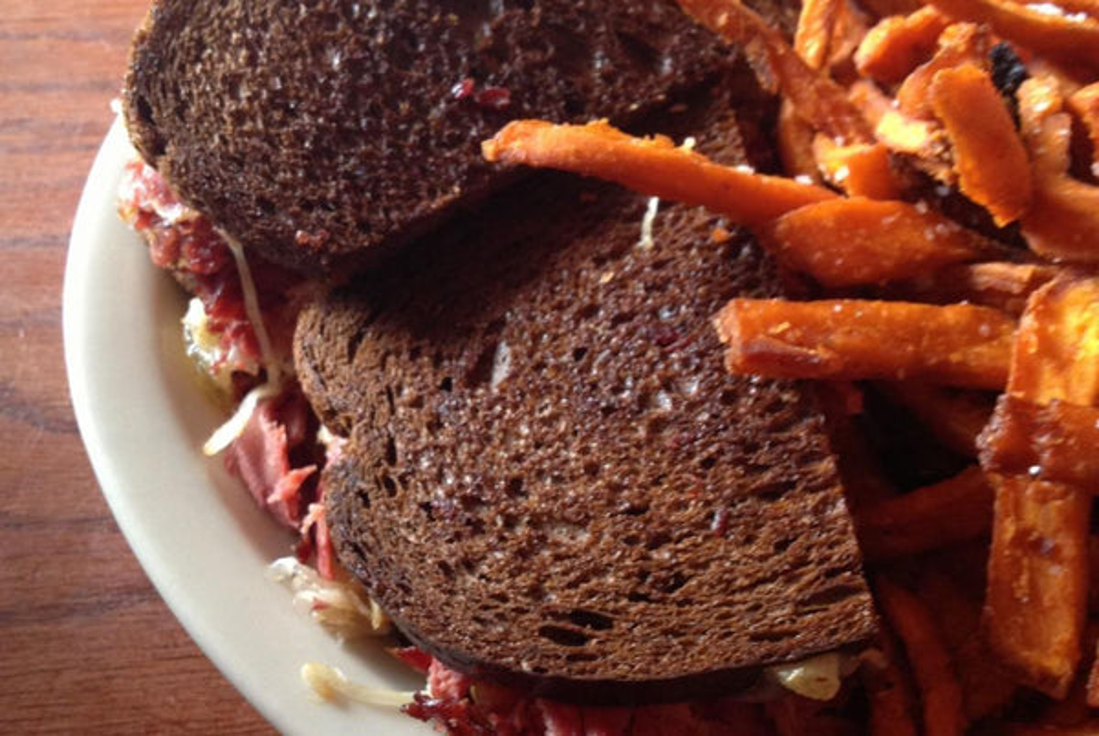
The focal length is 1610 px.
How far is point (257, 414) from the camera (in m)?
0.328
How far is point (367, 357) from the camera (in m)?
0.310
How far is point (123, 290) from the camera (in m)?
0.336
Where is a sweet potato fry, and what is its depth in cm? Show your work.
Position in the image: (651, 169)
Edges: (489, 140), (830, 198)
Size in pixels = sqrt((830 - 489)^2 + (198 - 140)^2) = 346 px
True size: about 5.8 cm
Distance from the camera = focal length * true size / size in pixels = 1610 * 5.8 / 346 = 27.0 cm
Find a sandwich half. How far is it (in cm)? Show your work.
Position in the image: (581, 447)
Edges: (427, 238), (757, 678)
Size in pixels = sqrt((757 - 427)^2 + (678 - 238)^2) = 550 px
True size: about 9.8 cm
Distance from the camera = focal length * true size / size in pixels = 1610 * 9.8 / 550 = 28.7 cm
